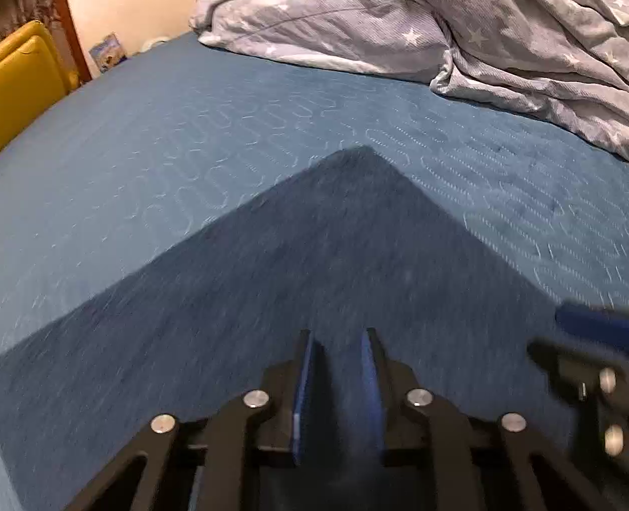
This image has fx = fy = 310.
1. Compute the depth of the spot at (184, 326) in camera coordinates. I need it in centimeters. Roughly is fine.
roughly 16 centimeters
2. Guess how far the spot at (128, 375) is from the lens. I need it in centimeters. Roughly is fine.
roughly 14 centimeters
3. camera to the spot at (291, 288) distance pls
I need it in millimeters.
roughly 166 millimeters
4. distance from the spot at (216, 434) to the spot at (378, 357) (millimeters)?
roughly 65 millimeters
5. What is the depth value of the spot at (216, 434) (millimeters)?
roughly 64 millimeters
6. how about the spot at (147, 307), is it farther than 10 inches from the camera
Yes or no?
no
